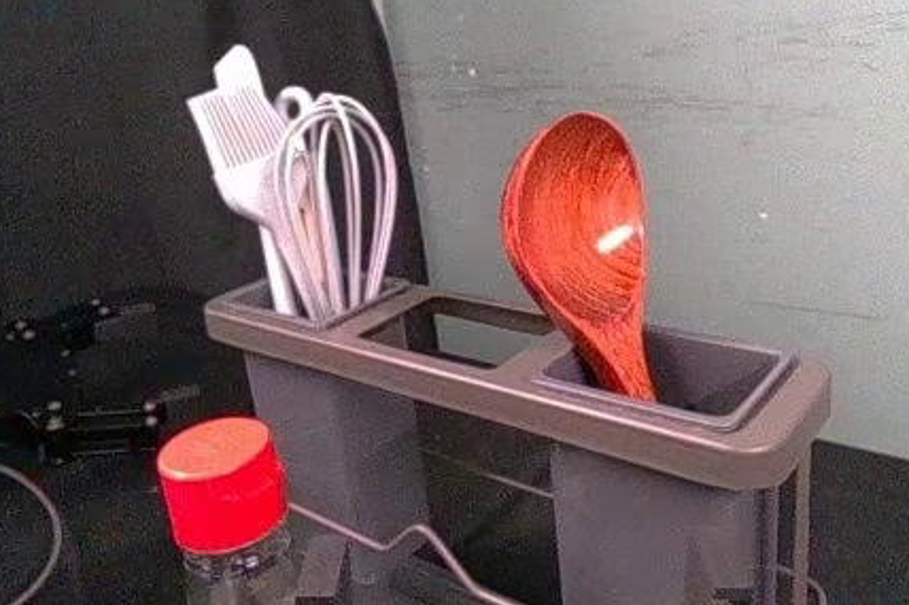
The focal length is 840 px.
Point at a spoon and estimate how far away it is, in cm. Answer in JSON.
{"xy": [585, 238], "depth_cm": 26.9}
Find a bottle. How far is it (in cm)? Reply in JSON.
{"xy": [226, 599], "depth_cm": 21.4}
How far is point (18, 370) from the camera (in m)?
0.411
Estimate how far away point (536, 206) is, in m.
0.255
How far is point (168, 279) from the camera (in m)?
0.923
